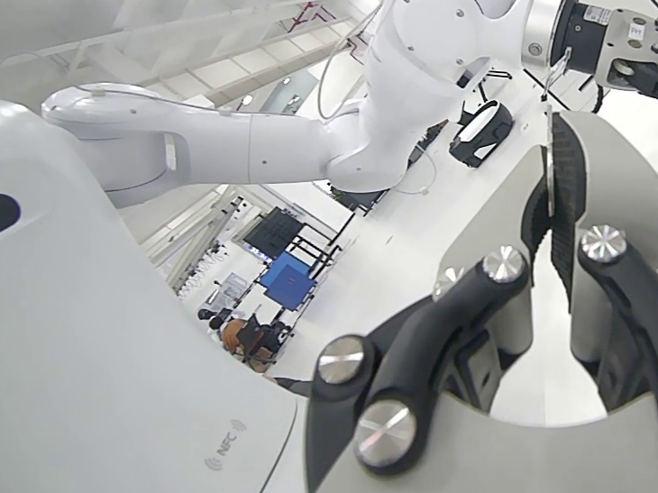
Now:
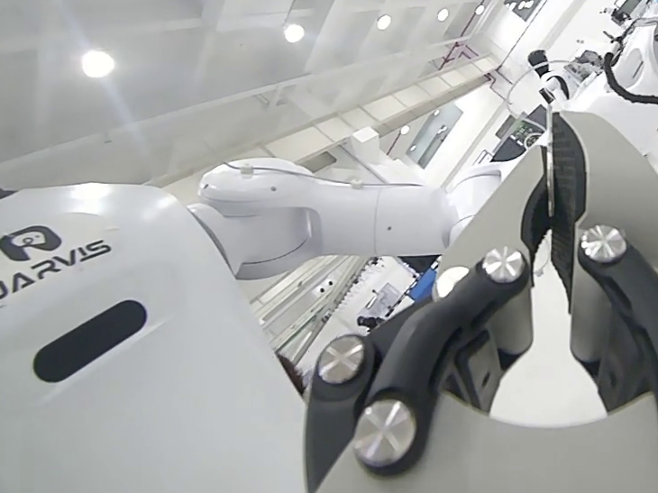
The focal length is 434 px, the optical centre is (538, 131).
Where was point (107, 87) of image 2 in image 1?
out of view
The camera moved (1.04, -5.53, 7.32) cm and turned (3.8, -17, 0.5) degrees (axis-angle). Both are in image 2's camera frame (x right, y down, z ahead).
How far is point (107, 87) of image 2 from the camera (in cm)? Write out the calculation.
Same point in image 1: out of view, so can't triangulate
Estimated depth ≈ 326.6 cm
